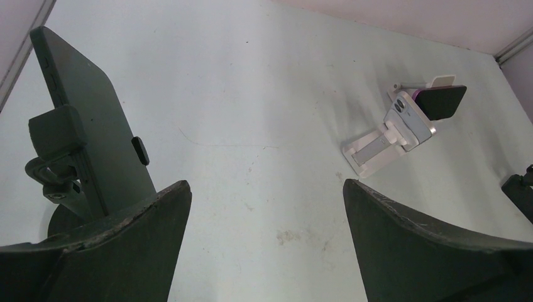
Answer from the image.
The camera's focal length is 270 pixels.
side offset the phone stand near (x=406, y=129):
0.20 m to the right
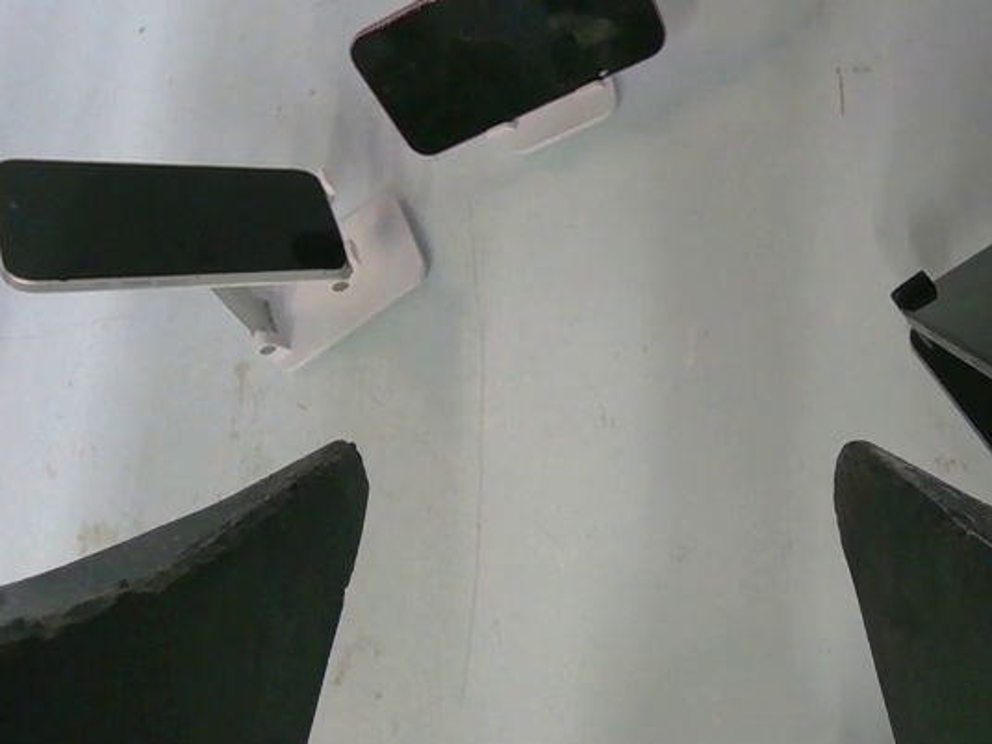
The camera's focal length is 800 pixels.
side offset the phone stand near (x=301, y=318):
0.17 m to the left
